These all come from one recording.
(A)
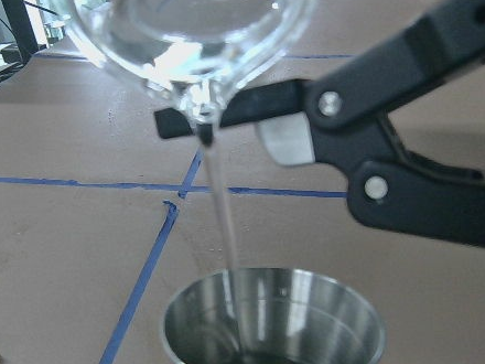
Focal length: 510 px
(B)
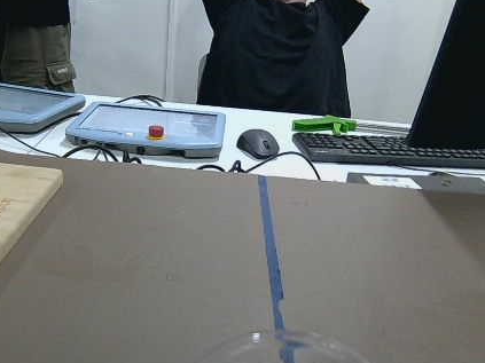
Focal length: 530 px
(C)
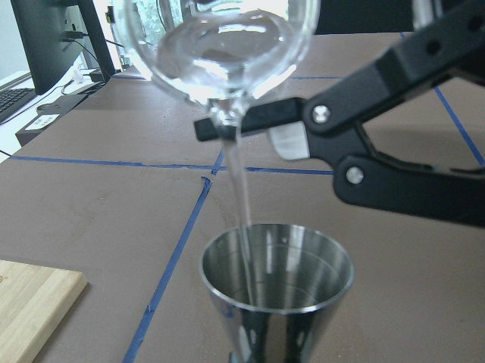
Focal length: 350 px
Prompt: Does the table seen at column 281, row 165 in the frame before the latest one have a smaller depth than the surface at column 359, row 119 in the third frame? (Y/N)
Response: N.

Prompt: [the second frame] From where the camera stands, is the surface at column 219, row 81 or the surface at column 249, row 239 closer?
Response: The surface at column 249, row 239.

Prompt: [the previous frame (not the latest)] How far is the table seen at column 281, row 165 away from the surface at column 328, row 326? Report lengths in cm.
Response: Approx. 61.0 centimetres.

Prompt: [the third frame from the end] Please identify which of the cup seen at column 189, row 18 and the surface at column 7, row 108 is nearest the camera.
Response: The cup seen at column 189, row 18.

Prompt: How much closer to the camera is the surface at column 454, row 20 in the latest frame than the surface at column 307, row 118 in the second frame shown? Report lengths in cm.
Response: 120.5 centimetres.

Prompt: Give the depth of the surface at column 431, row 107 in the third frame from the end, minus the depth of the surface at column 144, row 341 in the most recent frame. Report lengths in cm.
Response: 35.3 centimetres.

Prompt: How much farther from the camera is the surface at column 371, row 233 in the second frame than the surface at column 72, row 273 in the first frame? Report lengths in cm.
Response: 11.3 centimetres.

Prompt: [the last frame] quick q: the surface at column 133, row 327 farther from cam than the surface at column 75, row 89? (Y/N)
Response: N.

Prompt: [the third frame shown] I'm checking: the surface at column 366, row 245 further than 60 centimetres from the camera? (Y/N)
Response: N.

